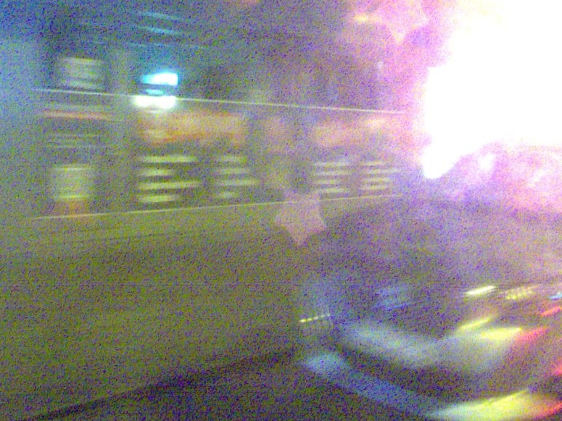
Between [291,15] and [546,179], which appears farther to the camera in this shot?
[291,15]

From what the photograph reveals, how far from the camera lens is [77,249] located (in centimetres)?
727

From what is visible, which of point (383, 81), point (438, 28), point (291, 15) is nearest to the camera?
point (291, 15)

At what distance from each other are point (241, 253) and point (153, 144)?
5.05 feet

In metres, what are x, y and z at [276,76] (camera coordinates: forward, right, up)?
(10.92, -0.07, 1.97)

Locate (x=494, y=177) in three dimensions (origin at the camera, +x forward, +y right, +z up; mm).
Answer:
(5644, 1610, 248)

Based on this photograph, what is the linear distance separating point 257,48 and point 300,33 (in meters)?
4.26

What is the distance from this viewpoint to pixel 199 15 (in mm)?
8219

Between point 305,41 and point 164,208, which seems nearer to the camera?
point 164,208

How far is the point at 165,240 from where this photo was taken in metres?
8.09

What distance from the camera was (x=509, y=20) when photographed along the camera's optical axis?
13063mm

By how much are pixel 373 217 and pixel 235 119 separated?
490cm

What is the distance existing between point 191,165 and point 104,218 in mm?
1295

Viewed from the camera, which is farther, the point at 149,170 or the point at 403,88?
the point at 403,88

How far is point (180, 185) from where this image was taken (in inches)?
328

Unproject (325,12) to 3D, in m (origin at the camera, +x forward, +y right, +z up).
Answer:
(9.82, 0.62, 2.62)

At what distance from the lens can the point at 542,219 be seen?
4062 mm

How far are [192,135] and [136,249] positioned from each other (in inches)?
61.9

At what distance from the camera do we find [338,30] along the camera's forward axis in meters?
9.97

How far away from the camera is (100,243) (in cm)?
756

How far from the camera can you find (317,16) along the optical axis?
9.70 m

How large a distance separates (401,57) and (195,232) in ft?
15.1

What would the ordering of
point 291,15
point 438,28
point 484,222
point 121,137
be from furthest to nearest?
point 438,28, point 291,15, point 121,137, point 484,222
